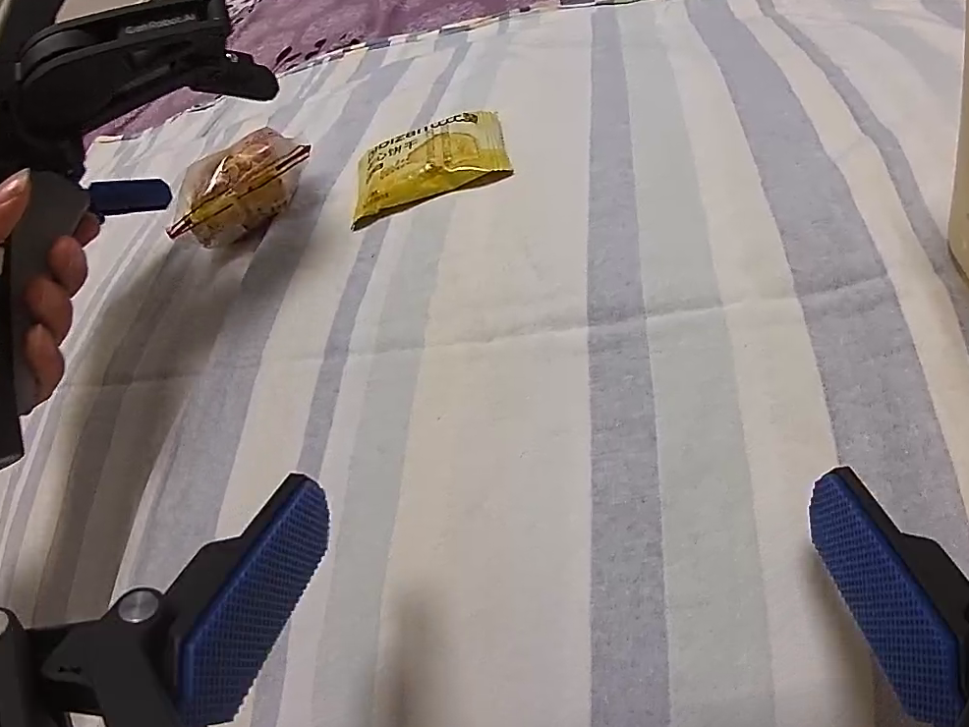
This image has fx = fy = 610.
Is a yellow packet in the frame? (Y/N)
Y
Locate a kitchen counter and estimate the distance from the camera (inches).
no kitchen counter in this image
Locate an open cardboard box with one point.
not in the image
